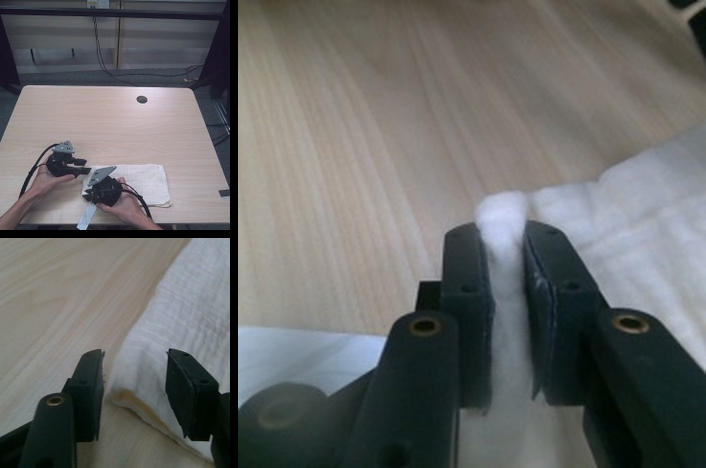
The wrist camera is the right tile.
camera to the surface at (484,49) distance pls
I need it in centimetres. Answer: The depth is 15.5 centimetres.
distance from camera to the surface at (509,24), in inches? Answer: Somewhere near 6.3 inches.
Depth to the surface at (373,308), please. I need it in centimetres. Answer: It's 11.5 centimetres away.
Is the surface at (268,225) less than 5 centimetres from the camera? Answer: Nope
